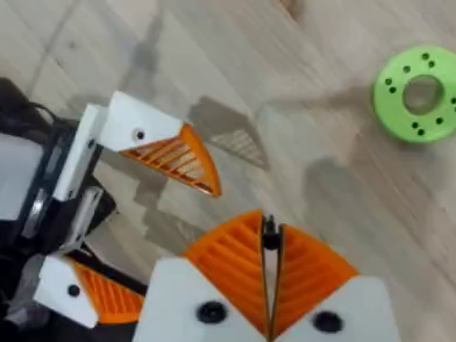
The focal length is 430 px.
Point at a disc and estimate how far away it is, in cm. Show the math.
Location: (421, 64)
Edges: (423, 47), (423, 142)
Apparent span = 142 − 47 = 95 px
True span ≈ 8.7 cm
Depth = focal length × true span / apparent span = 430 × 8.7 / 95 = 39.4 cm
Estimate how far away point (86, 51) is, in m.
0.472
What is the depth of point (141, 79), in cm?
46.7
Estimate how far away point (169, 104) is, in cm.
46.7
